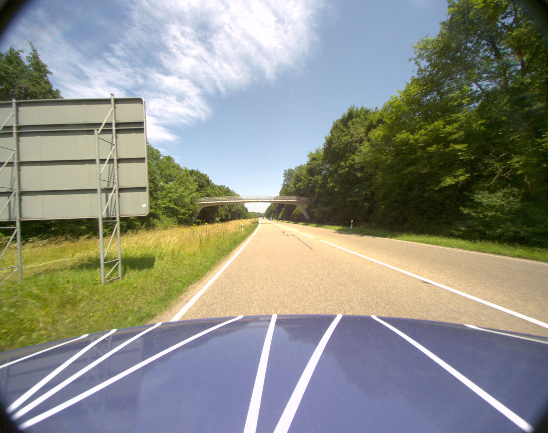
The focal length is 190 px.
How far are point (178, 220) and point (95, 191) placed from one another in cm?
3494

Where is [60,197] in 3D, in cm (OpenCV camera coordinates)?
(-558, -55, 501)

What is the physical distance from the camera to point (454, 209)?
1341cm

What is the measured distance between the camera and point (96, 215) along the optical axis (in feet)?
15.6

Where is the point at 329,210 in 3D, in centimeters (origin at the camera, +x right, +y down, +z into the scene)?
(952, -144, 3348)

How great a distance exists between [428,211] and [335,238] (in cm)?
768

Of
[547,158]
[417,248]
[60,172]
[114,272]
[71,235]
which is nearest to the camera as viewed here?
[60,172]

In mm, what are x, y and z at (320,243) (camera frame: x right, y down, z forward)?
(2751, 1493, 11715)

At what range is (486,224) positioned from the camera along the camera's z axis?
33.5ft

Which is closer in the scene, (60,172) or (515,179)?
(60,172)

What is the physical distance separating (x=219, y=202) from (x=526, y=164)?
150 feet

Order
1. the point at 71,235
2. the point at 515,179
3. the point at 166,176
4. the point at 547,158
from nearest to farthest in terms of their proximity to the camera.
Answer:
the point at 515,179 → the point at 547,158 → the point at 71,235 → the point at 166,176

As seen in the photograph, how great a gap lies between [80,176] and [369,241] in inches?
521

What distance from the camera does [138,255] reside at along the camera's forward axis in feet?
25.1

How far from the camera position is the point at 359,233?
1680 centimetres

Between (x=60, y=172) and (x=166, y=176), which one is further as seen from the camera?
(x=166, y=176)

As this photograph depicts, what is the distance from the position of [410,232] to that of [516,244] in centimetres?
652

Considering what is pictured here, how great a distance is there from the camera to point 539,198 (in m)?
9.39

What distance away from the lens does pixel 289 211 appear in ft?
253

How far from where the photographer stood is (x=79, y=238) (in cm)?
1647

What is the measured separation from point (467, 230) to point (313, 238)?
8.59 metres

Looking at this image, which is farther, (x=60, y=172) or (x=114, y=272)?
(x=114, y=272)

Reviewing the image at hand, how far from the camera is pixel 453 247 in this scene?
346 inches
